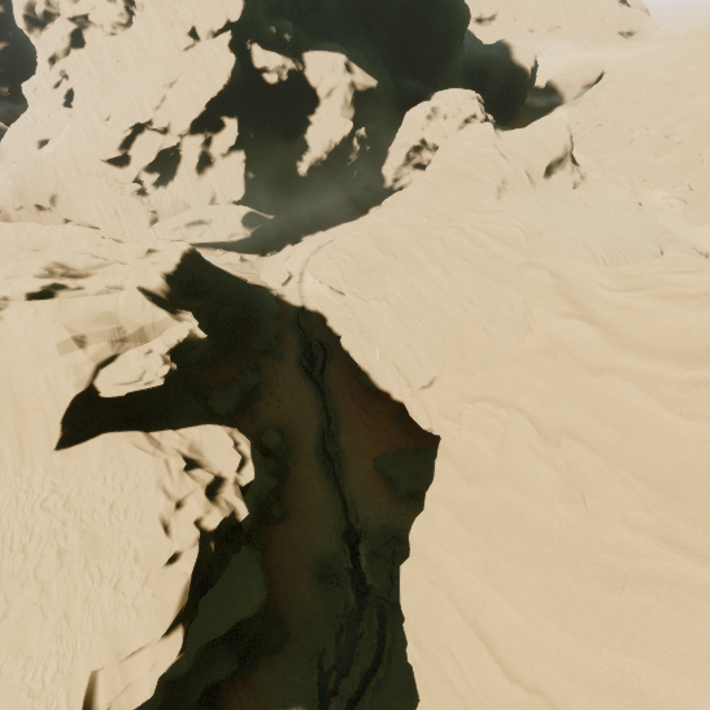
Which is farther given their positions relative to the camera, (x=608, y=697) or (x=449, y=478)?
(x=449, y=478)

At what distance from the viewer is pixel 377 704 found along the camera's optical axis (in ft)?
76.9

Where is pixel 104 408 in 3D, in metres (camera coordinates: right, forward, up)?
(-10.11, 17.00, -2.12)

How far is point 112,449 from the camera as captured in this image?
620 inches

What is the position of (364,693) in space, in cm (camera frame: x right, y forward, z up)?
(52, 2396, -1884)

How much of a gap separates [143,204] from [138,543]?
46.3 meters

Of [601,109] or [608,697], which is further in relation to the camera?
[601,109]

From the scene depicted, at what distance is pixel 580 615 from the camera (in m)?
7.87

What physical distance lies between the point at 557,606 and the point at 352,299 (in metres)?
31.5

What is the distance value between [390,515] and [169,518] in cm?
2074

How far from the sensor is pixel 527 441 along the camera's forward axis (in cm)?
995

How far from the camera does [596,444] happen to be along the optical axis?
8604 mm

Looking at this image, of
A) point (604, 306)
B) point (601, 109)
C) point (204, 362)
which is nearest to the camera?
point (604, 306)

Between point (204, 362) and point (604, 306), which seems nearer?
point (604, 306)

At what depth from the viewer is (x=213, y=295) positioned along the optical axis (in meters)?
32.9

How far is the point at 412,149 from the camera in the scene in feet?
175

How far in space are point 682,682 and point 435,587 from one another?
546cm

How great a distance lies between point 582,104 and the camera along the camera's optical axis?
211ft

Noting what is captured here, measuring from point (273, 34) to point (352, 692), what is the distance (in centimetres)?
6129

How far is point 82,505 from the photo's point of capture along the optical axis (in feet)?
45.7

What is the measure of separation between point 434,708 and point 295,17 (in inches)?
2653

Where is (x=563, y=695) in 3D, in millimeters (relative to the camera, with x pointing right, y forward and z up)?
(3432, 7007, -5561)

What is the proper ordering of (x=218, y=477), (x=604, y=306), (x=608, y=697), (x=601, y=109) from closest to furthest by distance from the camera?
(x=608, y=697) → (x=604, y=306) → (x=218, y=477) → (x=601, y=109)
